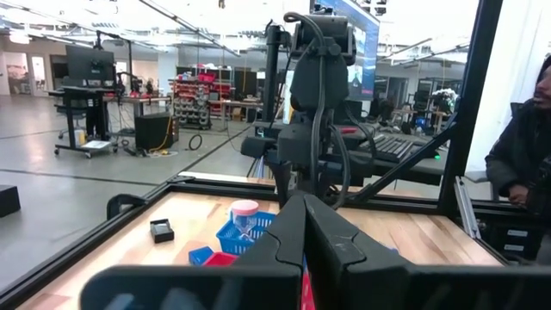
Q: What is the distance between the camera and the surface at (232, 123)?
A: 18.3 feet.
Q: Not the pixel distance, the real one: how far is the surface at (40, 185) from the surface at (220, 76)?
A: 10.2 feet.
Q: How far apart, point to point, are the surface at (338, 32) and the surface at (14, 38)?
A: 21.3 feet.
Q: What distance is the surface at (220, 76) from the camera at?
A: 16.3 feet.
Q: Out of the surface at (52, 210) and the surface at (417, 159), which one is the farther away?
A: The surface at (52, 210).
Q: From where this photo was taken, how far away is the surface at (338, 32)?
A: 1.2 feet.
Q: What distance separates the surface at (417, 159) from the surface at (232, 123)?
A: 16.8 feet.
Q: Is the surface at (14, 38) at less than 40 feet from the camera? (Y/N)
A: Y.
